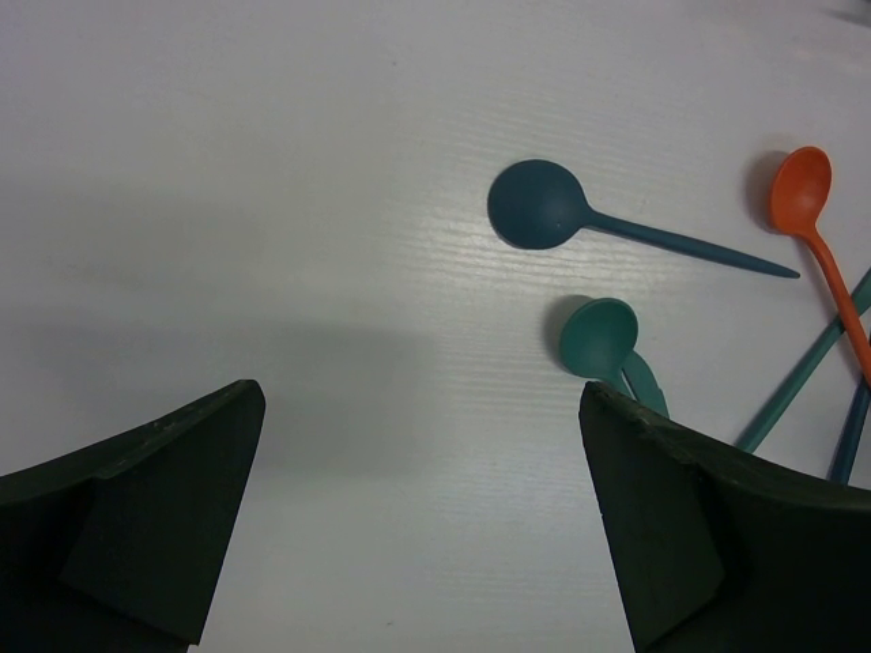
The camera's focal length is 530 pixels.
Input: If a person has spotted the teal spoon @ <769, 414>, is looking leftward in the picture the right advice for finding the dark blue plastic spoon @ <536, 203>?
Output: yes
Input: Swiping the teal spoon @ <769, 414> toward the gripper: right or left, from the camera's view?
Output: left
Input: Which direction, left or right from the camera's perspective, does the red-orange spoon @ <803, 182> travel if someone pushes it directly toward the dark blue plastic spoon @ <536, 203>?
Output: left
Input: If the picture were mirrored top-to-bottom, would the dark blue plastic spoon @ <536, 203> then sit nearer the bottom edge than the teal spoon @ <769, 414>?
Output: yes
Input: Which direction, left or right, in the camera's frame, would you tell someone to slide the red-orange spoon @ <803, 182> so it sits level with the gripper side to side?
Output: left
